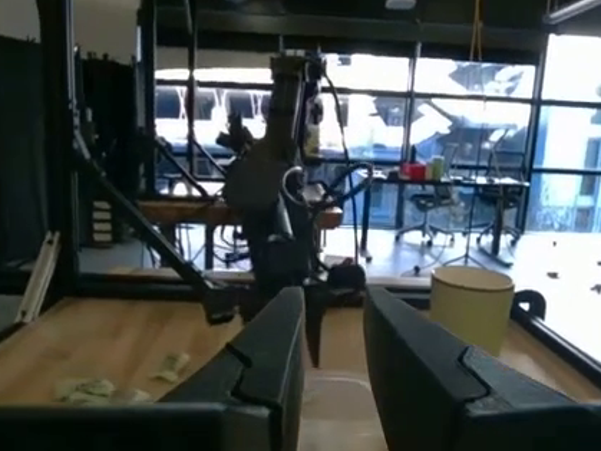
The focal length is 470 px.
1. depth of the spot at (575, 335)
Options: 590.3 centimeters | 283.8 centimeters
283.8 centimeters
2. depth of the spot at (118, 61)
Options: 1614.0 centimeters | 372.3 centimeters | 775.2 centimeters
372.3 centimeters
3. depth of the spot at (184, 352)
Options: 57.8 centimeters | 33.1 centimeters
57.8 centimeters
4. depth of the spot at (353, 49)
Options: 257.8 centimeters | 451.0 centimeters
451.0 centimeters
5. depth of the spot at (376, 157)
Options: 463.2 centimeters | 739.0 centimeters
463.2 centimeters
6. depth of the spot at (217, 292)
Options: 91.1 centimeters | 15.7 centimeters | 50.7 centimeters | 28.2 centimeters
50.7 centimeters
